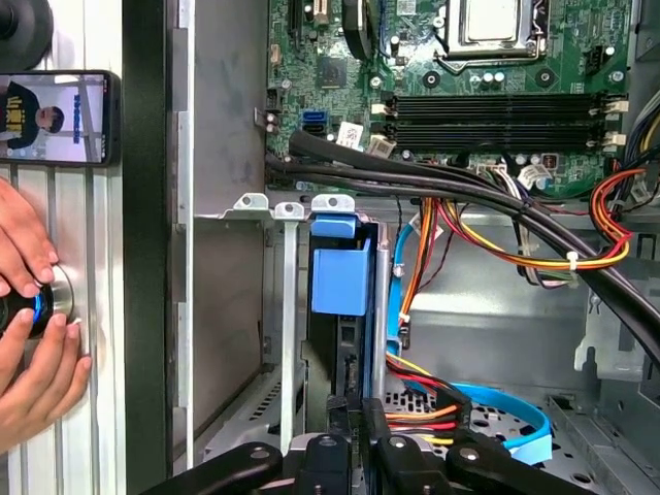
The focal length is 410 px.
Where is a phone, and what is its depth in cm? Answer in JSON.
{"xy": [60, 119], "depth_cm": 34.8}
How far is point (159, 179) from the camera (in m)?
0.158
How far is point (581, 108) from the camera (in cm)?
26.6
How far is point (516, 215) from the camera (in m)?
0.228
